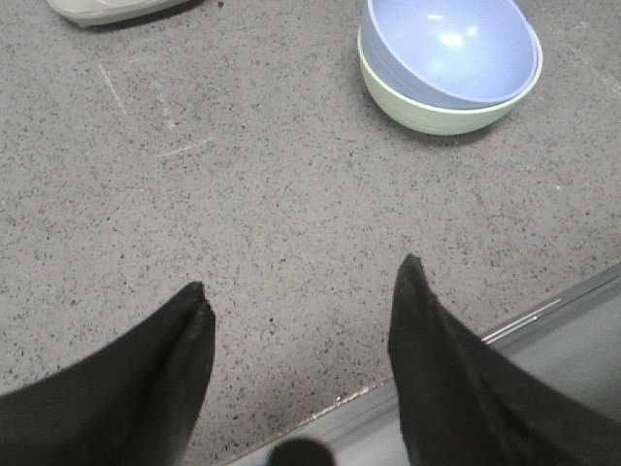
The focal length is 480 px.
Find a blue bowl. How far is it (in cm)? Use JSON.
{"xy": [449, 53], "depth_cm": 40.2}
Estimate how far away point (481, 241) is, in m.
0.33
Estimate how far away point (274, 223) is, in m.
0.34
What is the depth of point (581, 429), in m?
0.06
